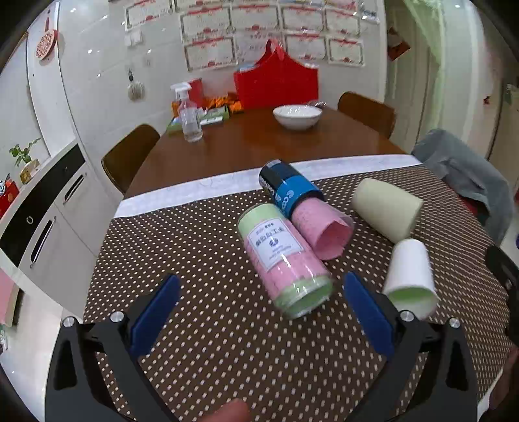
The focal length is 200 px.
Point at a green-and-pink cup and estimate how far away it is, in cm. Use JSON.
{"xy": [285, 263], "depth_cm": 19.0}
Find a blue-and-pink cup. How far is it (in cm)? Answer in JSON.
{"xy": [302, 208], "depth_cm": 26.6}
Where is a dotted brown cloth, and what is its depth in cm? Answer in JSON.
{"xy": [208, 338], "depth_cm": 19.5}
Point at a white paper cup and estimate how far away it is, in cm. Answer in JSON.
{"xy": [409, 276], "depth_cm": 15.9}
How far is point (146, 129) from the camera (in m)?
0.75
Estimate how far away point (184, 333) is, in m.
0.20
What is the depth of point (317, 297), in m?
0.21
